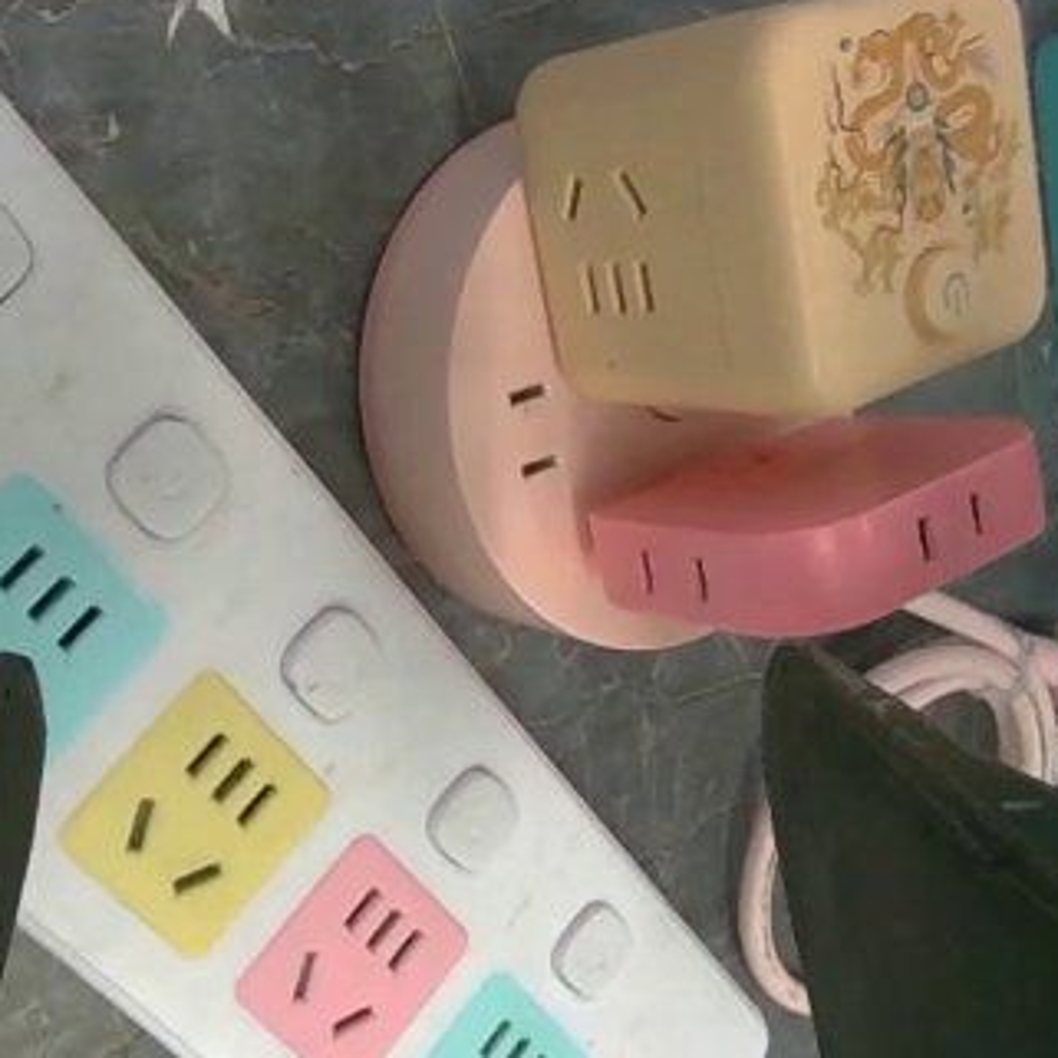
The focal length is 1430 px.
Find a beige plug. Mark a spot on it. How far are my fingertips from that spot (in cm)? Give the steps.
Where the fingertips would meet: at (396, 687), depth: about 14.9 cm
Beige plug: at (786, 189), depth: about 18.7 cm
Ahead = object depth - fingertip depth = 18.7 - 14.9 = 3.8 cm
Right of the fingertips: about 5.1 cm
Down from the fingertips: about -6.1 cm
Straight-line distance = sqrt(ahead^2 + right^2 + down^2) = sqrt(3.8^2 + 5.1^2 + (-6.1)^2) = 8.8 cm
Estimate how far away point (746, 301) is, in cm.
19.8
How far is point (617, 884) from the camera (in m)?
0.27
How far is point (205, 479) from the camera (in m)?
0.21
